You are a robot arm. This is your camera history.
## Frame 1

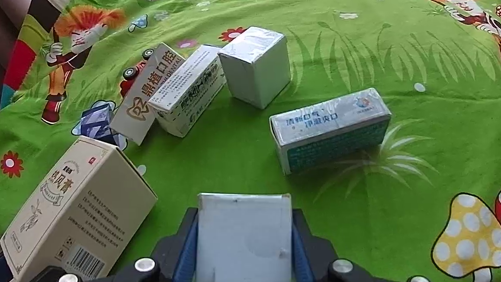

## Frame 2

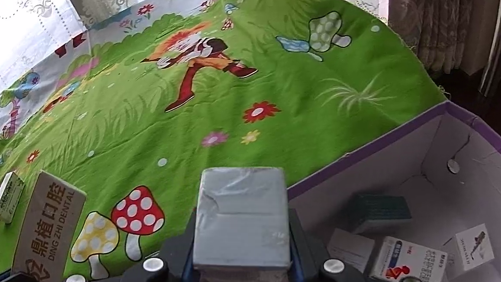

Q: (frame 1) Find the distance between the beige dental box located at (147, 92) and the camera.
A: Approx. 7.6 in.
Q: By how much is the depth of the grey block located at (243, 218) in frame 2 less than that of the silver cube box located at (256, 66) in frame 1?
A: 3.1 in.
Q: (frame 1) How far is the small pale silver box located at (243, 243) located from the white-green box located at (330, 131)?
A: Approx. 3.0 in.
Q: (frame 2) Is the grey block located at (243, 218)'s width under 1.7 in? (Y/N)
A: Y.
